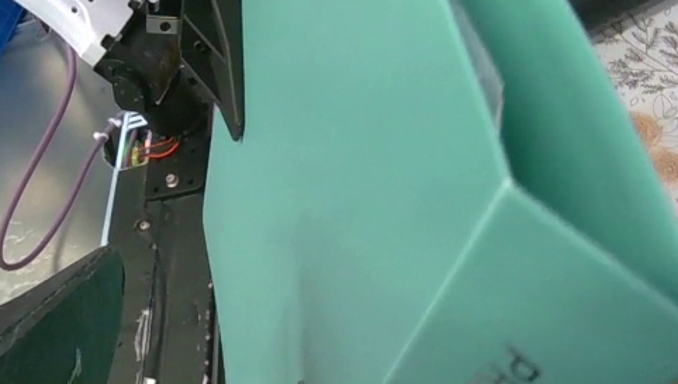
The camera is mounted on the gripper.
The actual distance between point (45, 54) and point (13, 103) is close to 9 centimetres.
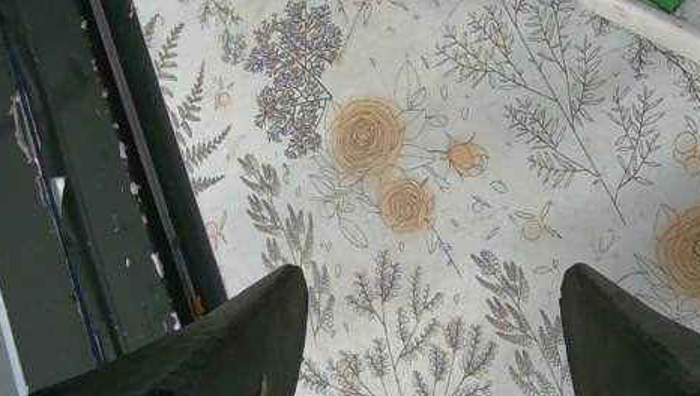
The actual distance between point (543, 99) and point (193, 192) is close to 20 centimetres.
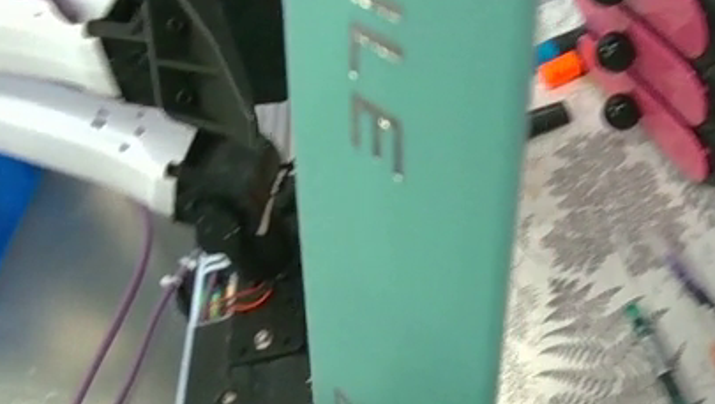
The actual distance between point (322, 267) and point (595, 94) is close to 65 centimetres.
